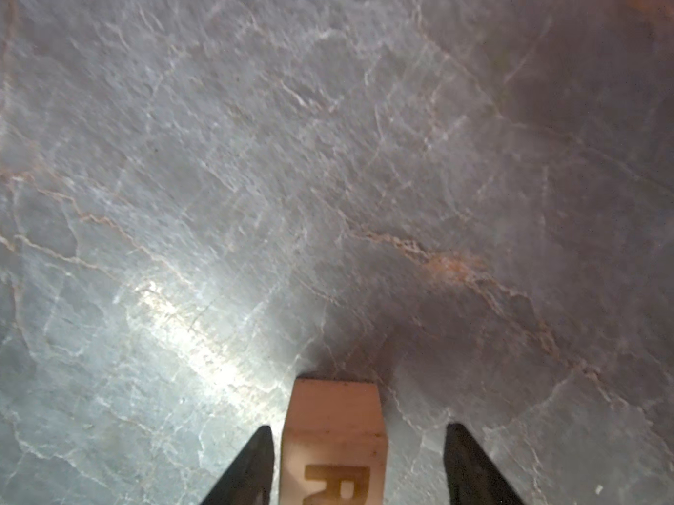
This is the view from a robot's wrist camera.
Please estimate the fingertips' distance from the light-wood letter block. (Unit: mm) A rough figure will do.
The light-wood letter block sits 9mm from the gripper's fingertips.
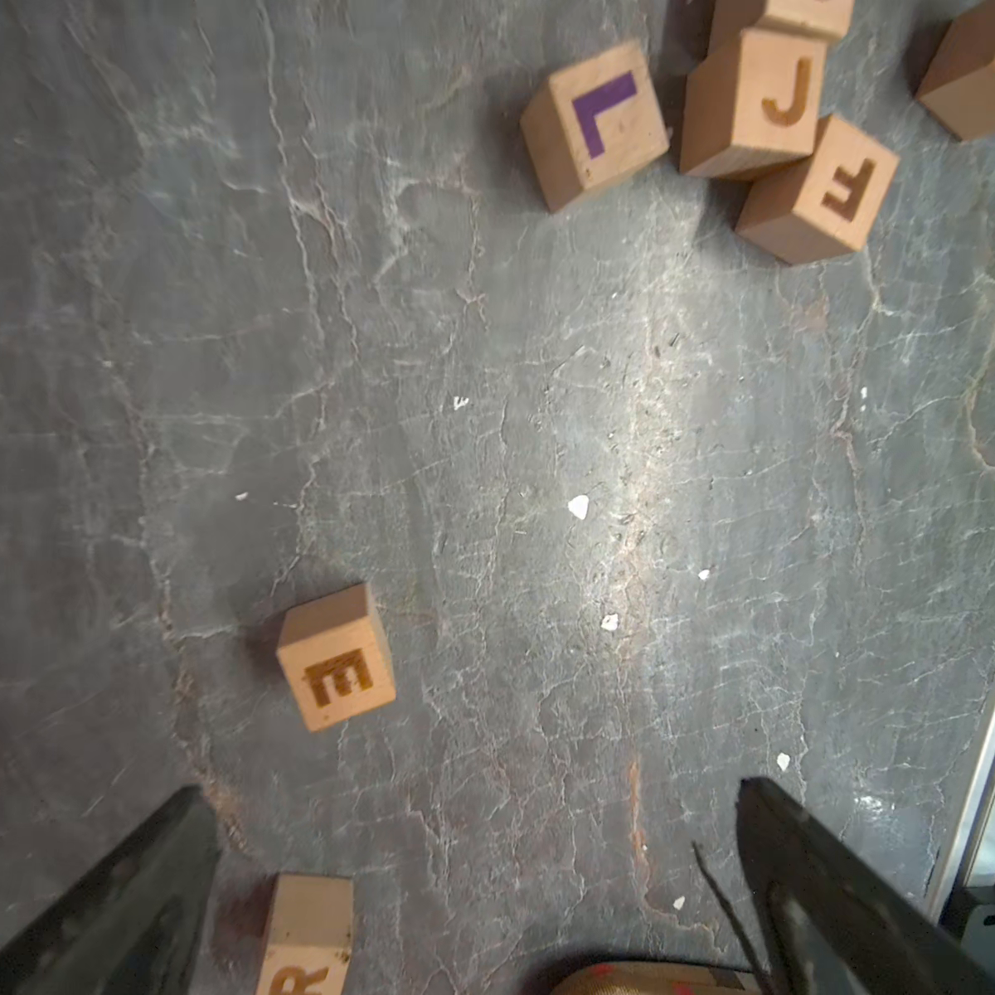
Please estimate the fingertips' distance from the light-wood letter block located at (x=589, y=122). (Unit: mm) A rough figure will do.
The light-wood letter block located at (x=589, y=122) sits 166mm from the gripper's fingertips.
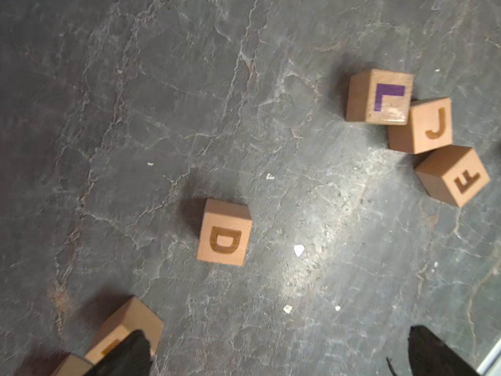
Please estimate the fingertips' distance from the light-wood letter block located at (x=452, y=174). (Unit: mm) A rough figure will do.
The light-wood letter block located at (x=452, y=174) sits 165mm from the gripper's fingertips.
